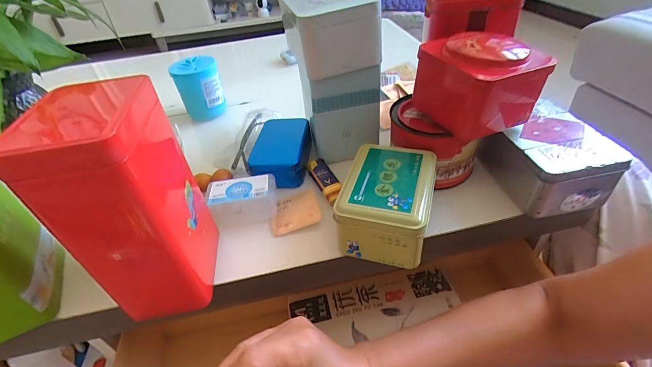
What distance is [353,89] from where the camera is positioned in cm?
37.4

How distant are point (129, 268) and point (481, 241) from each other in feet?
1.107

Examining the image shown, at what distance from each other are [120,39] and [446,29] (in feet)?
7.243

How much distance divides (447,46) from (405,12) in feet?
4.348

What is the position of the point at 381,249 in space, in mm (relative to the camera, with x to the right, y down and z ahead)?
(50, 60, 299)

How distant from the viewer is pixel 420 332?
12.00 inches

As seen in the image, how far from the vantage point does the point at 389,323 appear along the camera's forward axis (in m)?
0.436

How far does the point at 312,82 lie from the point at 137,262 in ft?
0.775

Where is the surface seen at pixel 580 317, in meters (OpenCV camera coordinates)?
(0.211, 0.111, 0.275)

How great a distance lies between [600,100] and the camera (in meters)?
0.908

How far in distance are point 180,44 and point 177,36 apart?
12.1cm

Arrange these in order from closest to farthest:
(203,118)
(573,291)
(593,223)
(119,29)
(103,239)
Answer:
1. (103,239)
2. (573,291)
3. (593,223)
4. (203,118)
5. (119,29)

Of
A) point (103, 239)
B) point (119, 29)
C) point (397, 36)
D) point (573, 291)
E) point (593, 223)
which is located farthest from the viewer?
point (119, 29)

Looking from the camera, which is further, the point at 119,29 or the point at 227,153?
the point at 119,29

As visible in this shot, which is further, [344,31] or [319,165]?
[319,165]

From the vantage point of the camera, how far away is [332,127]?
1.382 ft

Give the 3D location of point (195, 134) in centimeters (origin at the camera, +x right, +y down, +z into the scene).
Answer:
(-22.6, -8.5, 57.4)

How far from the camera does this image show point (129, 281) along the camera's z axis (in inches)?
9.98

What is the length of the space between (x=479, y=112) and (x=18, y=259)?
1.379 feet

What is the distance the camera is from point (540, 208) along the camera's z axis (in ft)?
1.070

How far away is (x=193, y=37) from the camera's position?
2.091 metres

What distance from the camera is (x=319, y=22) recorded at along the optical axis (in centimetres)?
31.6

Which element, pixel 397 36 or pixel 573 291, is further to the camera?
pixel 397 36
